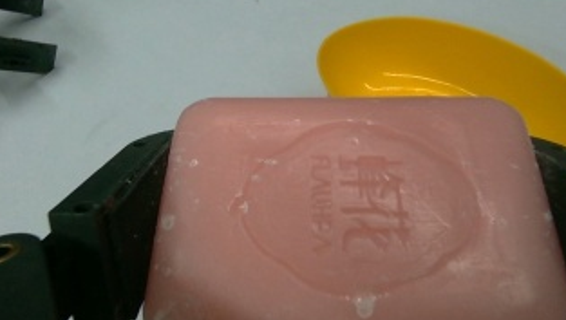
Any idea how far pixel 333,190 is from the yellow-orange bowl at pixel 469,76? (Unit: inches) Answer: Best guess: 6.0in.
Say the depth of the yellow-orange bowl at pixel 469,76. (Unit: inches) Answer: Approximately 7.5in.
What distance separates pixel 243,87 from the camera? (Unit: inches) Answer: About 10.4in.
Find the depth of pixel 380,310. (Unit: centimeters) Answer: Pixel 380,310 sits about 6.3cm away.
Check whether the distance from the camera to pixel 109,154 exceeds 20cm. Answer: Yes.
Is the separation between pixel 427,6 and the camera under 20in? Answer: Yes.
